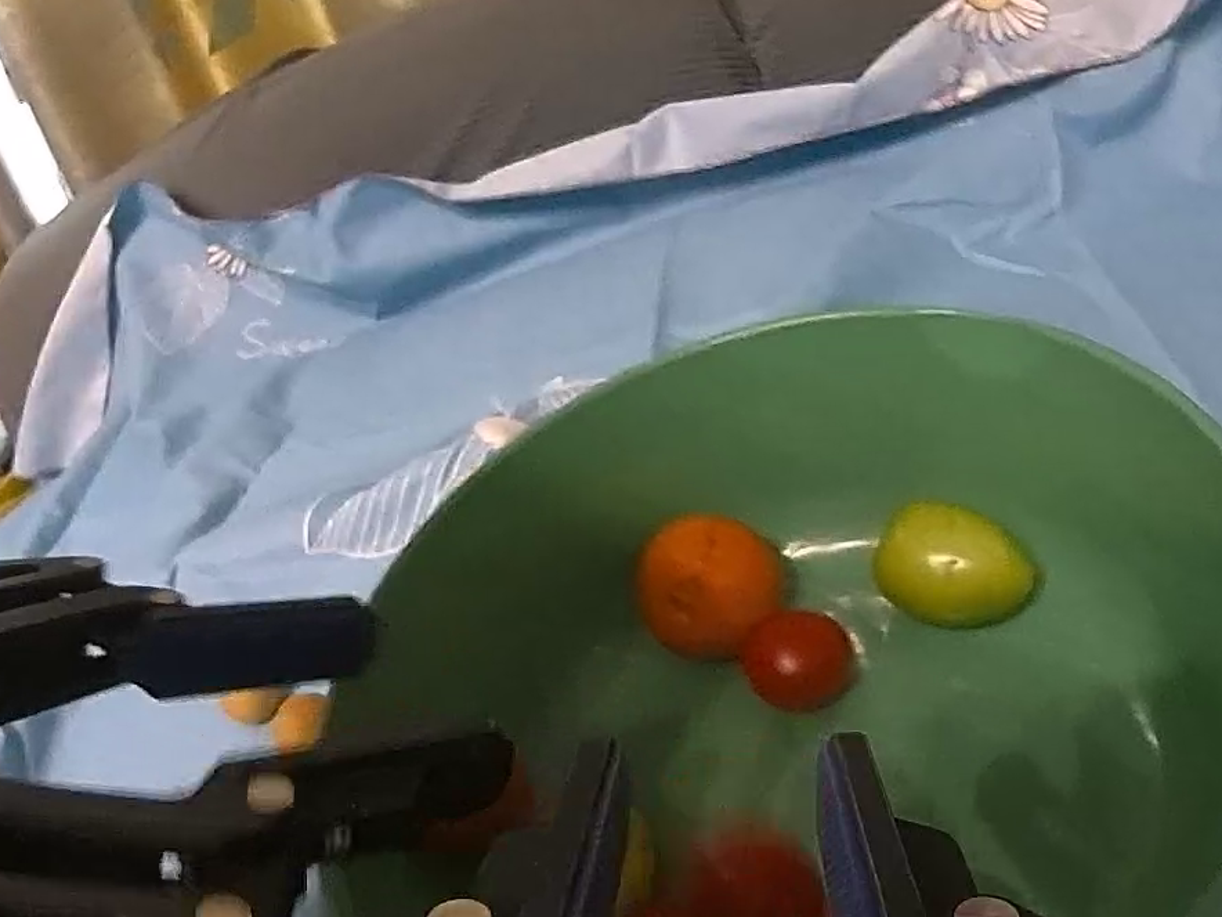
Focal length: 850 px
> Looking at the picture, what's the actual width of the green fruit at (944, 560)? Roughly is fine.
I'd say 0.04 metres.
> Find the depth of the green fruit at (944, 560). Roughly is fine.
It's roughly 0.22 metres from the lens.
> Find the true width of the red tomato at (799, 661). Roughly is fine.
0.03 metres or so.
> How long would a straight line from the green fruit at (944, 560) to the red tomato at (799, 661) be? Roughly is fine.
Best guess: 0.05 metres.
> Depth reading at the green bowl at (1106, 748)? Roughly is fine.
About 0.19 metres from the camera.
